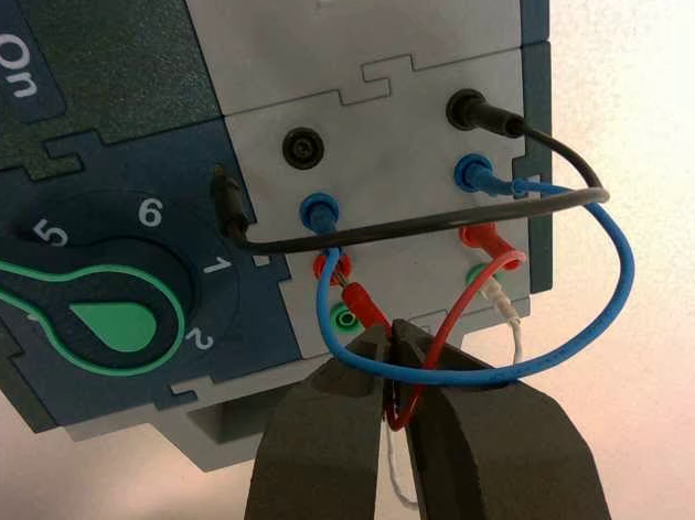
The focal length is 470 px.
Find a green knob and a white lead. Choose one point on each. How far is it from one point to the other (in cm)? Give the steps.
Green knob: pixel (107, 322), depth ~ 14.5 cm
White lead: pixel (504, 305), depth ~ 17.6 cm
Offset in the image plane ~ 13.2 cm
Depth offset = 17.6 - 14.5 = 3.1 cm
Straight-line distance = sqrt(offset in the image plane**2 + depth offset**2) = sqrt(13.2**2 + 3.1**2) = 13.6 cm
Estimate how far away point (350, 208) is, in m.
0.165
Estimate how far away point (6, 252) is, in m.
0.135
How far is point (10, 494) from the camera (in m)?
0.302
